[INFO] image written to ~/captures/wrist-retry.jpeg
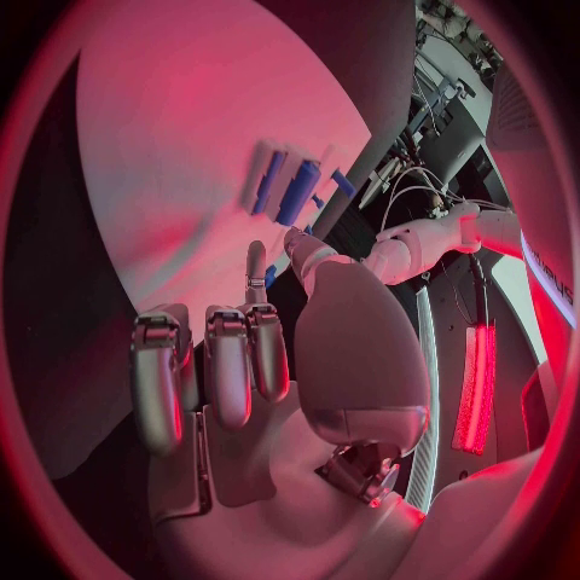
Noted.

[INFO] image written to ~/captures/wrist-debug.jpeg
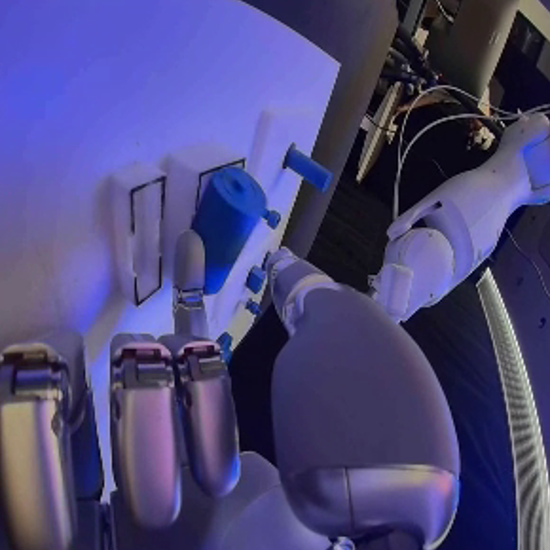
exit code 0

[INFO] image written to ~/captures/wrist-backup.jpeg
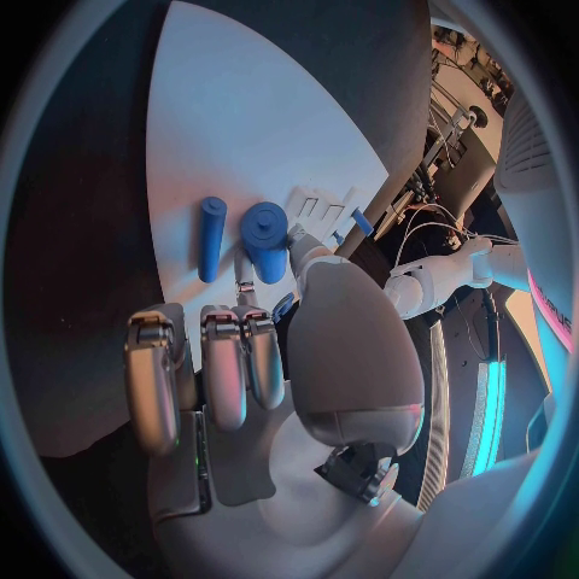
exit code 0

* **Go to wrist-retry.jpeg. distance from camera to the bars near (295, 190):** 14.3 centimeters
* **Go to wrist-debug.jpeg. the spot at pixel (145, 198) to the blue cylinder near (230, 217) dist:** 3.8 centimeters
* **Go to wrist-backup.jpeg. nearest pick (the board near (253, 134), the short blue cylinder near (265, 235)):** The board
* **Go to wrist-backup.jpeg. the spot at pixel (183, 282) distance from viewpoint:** 10.9 centimeters
